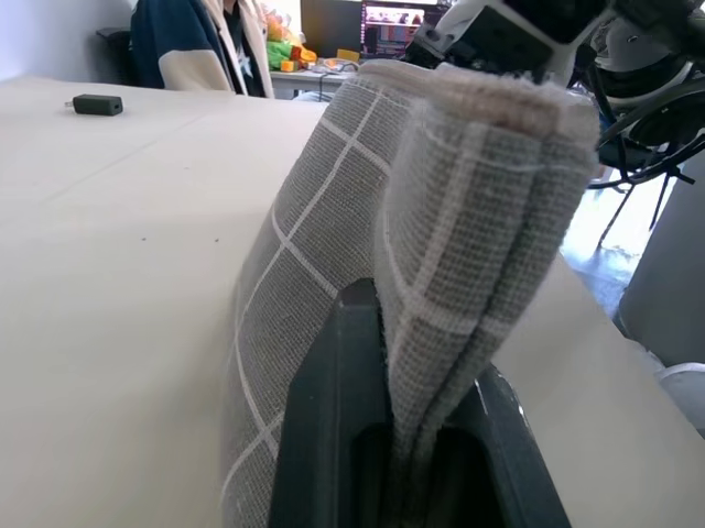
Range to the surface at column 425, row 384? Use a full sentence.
The camera sees the surface at column 425, row 384 at a depth of 0.057 m.
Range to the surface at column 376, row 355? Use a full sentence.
The camera sees the surface at column 376, row 355 at a depth of 0.064 m.
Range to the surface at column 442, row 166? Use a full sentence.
The camera sees the surface at column 442, row 166 at a depth of 0.055 m.
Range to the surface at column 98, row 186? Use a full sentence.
The camera sees the surface at column 98, row 186 at a depth of 0.382 m.
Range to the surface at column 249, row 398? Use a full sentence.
The camera sees the surface at column 249, row 398 at a depth of 0.109 m.
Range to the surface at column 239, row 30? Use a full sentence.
The camera sees the surface at column 239, row 30 at a depth of 1.044 m.
